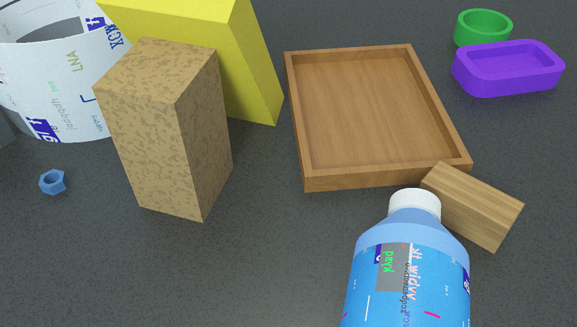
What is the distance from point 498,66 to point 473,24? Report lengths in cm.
7.8

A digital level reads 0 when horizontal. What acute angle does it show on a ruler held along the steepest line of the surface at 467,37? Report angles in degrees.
89

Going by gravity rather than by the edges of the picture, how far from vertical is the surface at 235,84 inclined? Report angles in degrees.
27

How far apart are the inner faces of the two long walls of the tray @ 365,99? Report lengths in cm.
10.6

